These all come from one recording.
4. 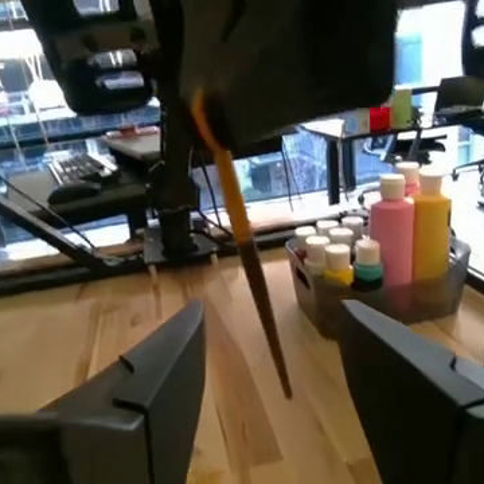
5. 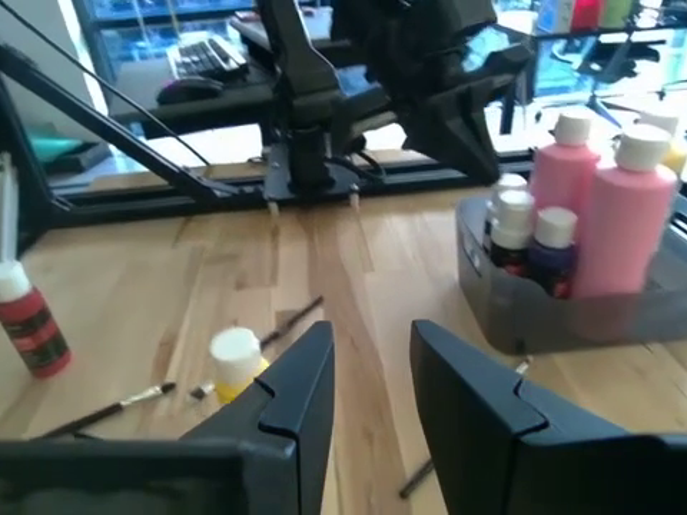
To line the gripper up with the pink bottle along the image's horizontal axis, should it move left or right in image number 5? right
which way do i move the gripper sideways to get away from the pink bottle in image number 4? left
